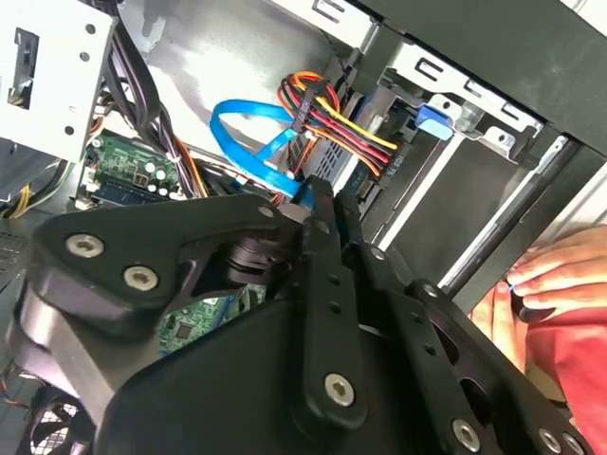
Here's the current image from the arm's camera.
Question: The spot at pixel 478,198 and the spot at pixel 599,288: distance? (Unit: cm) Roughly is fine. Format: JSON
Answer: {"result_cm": 27}

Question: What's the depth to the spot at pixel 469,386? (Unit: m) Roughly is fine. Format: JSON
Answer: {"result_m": 0.10}

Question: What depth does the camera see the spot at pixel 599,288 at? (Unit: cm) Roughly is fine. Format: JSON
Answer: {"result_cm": 38}

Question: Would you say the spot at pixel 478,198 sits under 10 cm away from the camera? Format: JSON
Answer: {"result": false}

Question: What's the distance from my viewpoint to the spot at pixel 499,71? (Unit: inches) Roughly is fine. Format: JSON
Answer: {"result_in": 6}

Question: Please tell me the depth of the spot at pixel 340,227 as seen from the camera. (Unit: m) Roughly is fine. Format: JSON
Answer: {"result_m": 0.14}

